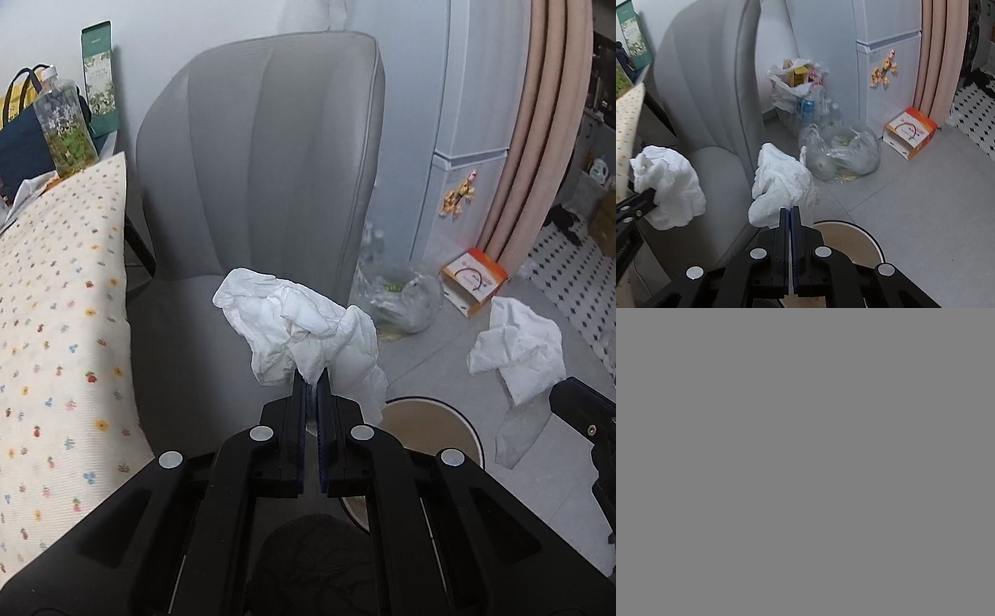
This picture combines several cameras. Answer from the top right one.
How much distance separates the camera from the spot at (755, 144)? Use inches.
about 14.1 in
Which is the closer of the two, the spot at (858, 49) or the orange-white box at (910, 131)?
the spot at (858, 49)
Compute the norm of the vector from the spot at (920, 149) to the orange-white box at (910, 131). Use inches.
about 5.0 in
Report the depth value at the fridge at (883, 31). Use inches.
about 25.6 in
